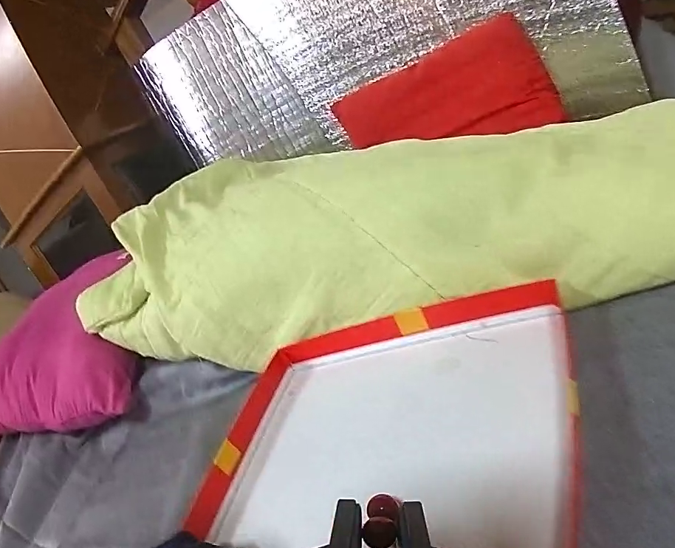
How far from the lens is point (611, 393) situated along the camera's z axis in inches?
9.21

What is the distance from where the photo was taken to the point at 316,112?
37.54 inches

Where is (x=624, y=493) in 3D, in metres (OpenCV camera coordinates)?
(0.144, 0.101, 0.173)

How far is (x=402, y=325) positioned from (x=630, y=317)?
0.609 ft

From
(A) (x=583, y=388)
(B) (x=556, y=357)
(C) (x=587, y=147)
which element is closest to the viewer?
(A) (x=583, y=388)

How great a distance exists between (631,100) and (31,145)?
4.233 feet

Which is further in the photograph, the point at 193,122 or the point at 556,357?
the point at 193,122

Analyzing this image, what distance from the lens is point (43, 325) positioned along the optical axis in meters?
0.639

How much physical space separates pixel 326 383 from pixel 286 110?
748 millimetres

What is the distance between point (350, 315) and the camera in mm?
409

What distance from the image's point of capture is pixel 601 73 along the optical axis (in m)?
0.719

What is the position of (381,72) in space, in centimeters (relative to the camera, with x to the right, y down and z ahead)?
(8.0, -42.7, 87.9)

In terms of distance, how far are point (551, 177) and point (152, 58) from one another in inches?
39.24

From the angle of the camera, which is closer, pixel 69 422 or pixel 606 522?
pixel 606 522

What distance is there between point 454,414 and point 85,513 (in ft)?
1.498

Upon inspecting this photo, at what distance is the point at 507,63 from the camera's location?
29.05 inches

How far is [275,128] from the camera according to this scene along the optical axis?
3.251 ft

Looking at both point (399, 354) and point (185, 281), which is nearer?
point (399, 354)

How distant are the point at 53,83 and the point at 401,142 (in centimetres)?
86.3

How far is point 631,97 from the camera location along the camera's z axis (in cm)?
71.5

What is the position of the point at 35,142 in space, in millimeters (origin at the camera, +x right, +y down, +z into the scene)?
(-712, -365, 887)

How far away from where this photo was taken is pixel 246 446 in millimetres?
360

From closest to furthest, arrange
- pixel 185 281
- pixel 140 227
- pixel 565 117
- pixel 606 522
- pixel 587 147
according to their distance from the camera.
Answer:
1. pixel 606 522
2. pixel 587 147
3. pixel 185 281
4. pixel 140 227
5. pixel 565 117
